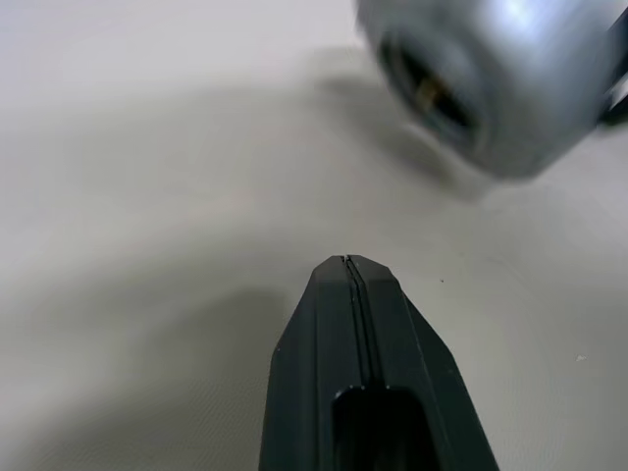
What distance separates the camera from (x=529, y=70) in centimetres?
9.4

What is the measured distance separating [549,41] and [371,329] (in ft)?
0.268

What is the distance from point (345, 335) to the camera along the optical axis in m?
0.064

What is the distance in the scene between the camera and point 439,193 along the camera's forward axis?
14.3 cm

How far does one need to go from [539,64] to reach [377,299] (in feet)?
0.237

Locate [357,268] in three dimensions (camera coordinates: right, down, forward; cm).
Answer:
(0.9, 0.7, 8.1)

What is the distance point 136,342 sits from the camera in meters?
0.093

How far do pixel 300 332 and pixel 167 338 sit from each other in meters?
0.042

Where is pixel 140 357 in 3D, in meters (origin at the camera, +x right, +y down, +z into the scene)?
(-0.040, 0.028, 0.090)

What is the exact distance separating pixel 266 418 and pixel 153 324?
0.049m

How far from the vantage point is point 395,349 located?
6.2 centimetres

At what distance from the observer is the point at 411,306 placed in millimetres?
73

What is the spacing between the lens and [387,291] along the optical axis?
0.072 metres

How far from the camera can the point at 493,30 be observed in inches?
3.61

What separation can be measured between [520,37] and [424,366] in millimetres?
81

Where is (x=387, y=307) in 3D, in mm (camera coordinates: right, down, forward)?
(13, 12, 69)

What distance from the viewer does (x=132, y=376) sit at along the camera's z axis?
87 millimetres
